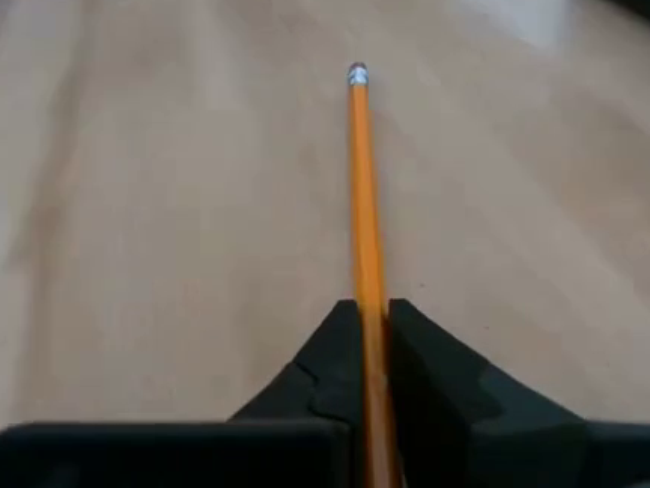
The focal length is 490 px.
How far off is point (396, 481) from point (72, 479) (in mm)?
61

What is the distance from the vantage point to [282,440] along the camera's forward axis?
34mm

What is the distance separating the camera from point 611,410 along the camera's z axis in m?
0.107

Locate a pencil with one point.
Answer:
[363,205]

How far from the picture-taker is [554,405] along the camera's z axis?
0.202ft

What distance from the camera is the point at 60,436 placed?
0.114ft

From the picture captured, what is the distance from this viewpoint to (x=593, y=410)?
106mm

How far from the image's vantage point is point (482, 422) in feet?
0.189

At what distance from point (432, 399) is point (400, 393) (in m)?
0.017

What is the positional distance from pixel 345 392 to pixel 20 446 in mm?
40

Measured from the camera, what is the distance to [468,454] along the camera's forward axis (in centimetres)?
5.8

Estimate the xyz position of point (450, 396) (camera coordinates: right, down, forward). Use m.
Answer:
(0.017, 0.020, 0.064)

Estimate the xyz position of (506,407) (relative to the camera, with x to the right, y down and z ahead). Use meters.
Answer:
(0.023, 0.021, 0.061)

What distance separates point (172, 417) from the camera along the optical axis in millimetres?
111
